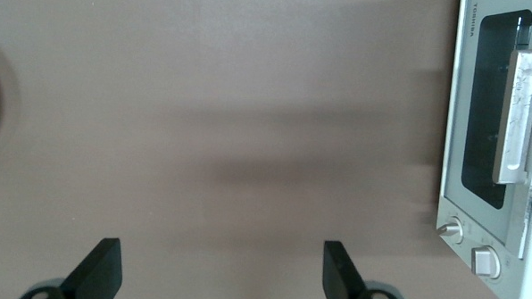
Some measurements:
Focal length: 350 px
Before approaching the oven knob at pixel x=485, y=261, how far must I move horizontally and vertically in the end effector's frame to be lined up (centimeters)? To center the oven knob at pixel x=485, y=261 on the tool axis, the gripper moves 28.3cm to the right and 13.8cm down.
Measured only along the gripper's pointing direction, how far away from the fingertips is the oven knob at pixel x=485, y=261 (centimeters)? The along-axis distance from the fingertips to the oven knob at pixel x=485, y=261 works out to 22.8cm.
